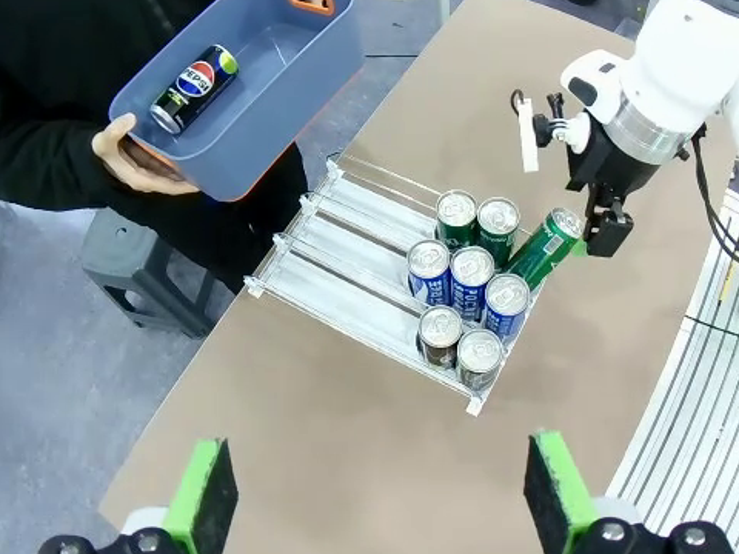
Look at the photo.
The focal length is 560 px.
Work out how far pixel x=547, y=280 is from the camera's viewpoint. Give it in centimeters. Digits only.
76.5

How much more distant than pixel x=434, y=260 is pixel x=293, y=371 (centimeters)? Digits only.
11.7

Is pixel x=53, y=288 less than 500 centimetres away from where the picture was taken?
Yes.

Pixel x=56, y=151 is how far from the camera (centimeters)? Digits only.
60.1

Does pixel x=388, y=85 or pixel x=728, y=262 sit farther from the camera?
pixel x=388, y=85

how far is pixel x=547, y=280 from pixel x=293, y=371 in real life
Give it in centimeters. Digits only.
38.3

